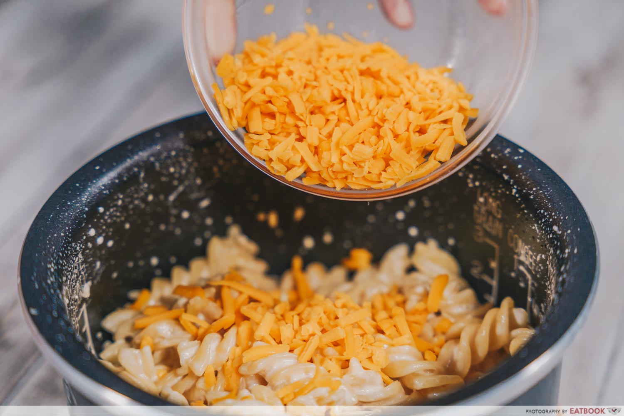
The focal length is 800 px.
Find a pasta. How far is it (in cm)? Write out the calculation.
Pixel: (309, 328)
Edge pixels: (106, 328), (527, 325)
Size in the image = √((527 − 106)² + (328 − 325)²) = 421 px
Real size ≈ 14.3 cm
Depth = focal length × real size ÷ size in the image = 800 × 14.3 ÷ 421 = 27.2 cm
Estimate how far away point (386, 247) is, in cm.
33.3
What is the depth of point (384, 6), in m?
0.30
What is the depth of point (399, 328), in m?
0.27
